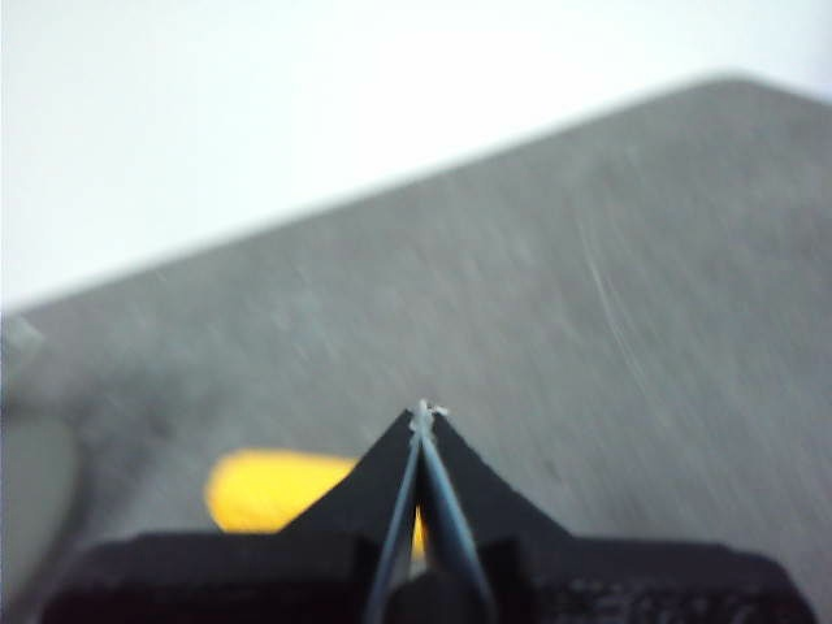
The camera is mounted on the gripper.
Lateral shift needed to align the end effector with the corn at pixel 267,488 (inches)?
Answer: left by 3.3 inches
In the direction the fingers point, how far is the corn at pixel 267,488 ahead of the jaws (inches)?
Answer: 5.4 inches
